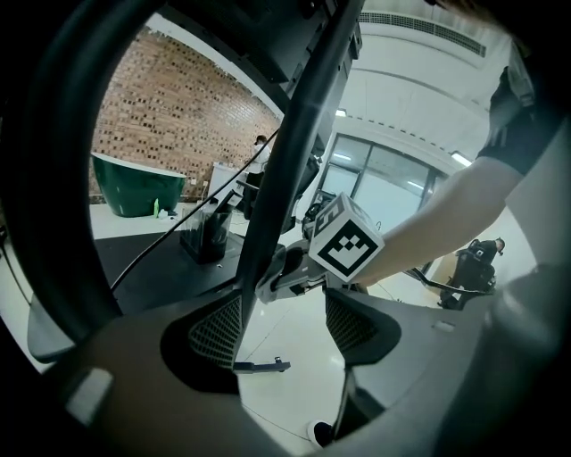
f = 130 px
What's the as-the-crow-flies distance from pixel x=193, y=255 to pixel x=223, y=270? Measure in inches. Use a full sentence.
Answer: The distance of pixel x=193, y=255 from pixel x=223, y=270 is about 2.8 in.
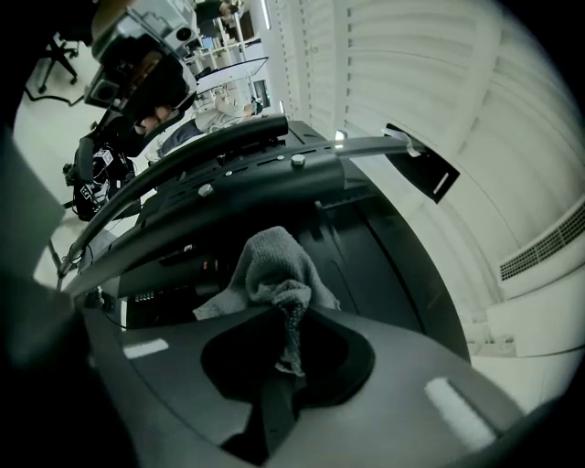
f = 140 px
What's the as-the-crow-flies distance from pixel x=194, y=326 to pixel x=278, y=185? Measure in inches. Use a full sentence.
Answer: The distance of pixel x=194, y=326 from pixel x=278, y=185 is about 4.6 in.
